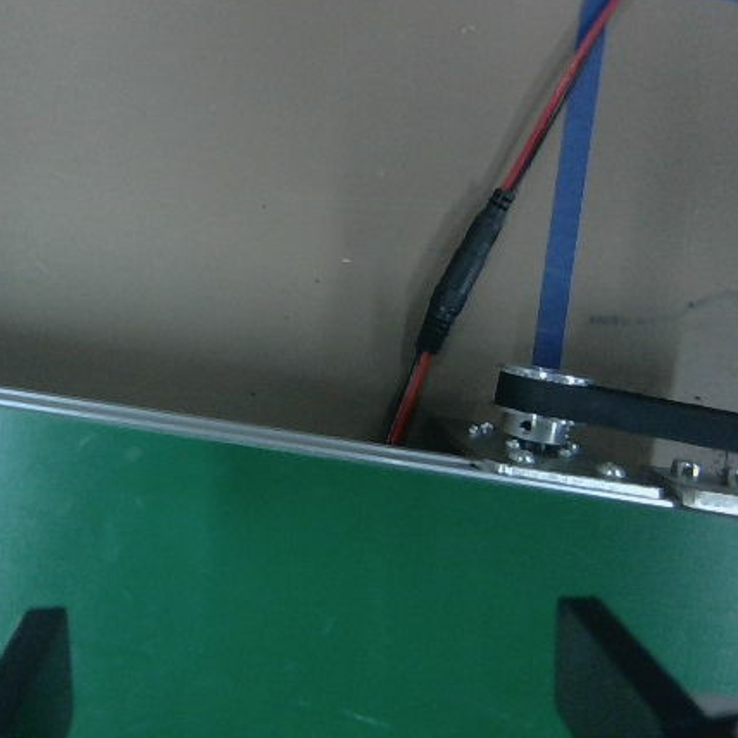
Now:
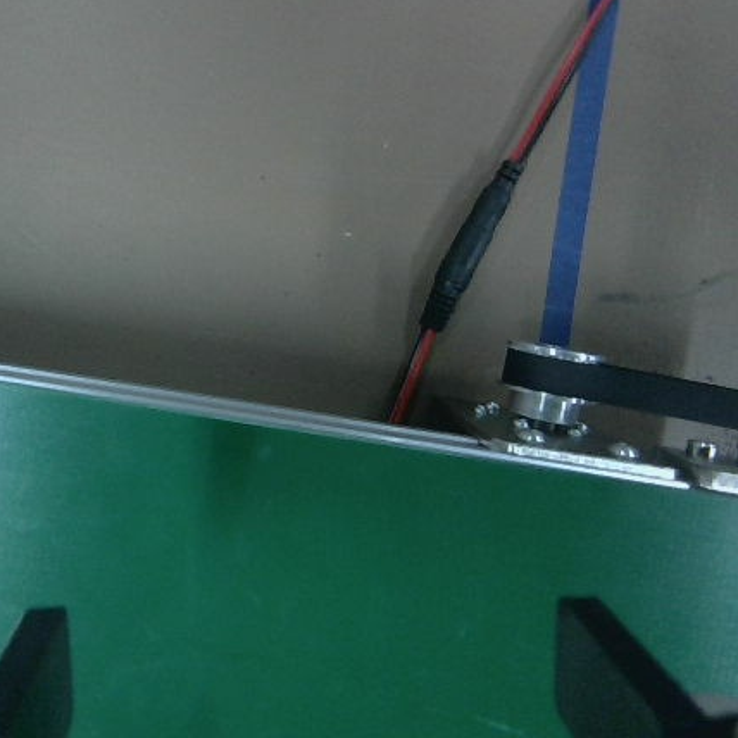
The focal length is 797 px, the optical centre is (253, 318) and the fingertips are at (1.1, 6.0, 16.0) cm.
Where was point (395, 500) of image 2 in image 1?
[392, 519]
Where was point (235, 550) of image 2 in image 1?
[236, 563]
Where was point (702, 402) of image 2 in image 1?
[689, 423]
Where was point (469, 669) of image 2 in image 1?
[467, 677]
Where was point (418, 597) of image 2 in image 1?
[416, 609]
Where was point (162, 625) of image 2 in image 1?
[163, 632]
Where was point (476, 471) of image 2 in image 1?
[470, 490]
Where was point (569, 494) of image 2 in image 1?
[559, 512]
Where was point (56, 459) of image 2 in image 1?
[58, 478]
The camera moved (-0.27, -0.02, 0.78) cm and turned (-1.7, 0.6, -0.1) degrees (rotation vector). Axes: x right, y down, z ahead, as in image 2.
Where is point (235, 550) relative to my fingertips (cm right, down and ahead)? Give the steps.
Match in image 1: (236, 563)
Lens distortion: small, but the point shifts too little to triangulate reliably
Estimated depth ≈ 20.2 cm
Right of the camera = (x - centre x) × depth / focal length = (235 - 253) × 20.2 / 797 = -0.5 cm
Down from the camera = (y - centre y) × depth / focal length = (550 - 318) × 20.2 / 797 = 5.9 cm
From the fingertips = (right, down, depth) - fingertips = (-0.5, 5.9, 20.2) - (1.1, 6.0, 16.0) = (-1.6, -0.1, 4.2) cm
Between the fingers? no
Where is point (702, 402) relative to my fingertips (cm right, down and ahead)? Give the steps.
Match in image 1: (689, 423)
Lens distortion: small
Corrected for the turn = (689, 423) rotated by (1.7, -0.6, 0.1) degrees = (677, 399)
Shift in x = 677 - 702 = -25 px
Pixels from centre = 677 - 253 = 424 px
Depth = (focal length × move right - pixels from centre × move ahead) / shift = (797 × (-0.27) - 424 × 0.78) / (-25) = (-215.19 - 330.72) / (-25) = -545.91 / (-25) = 21.8 cm
Right of the camera = (x - centre x) × depth / focal length = (702 - 253) × 21.8 / 797 = 12.3 cm
Down from the camera = (y - centre y) × depth / focal length = (402 - 318) × 21.8 / 797 = 2.3 cm
From the fingertips = (right, down, depth) - fingertips = (12.3, 2.3, 21.8) - (1.1, 6.0, 16.0) = (11.2, -3.7, 5.8) cm
Between the fingers? no
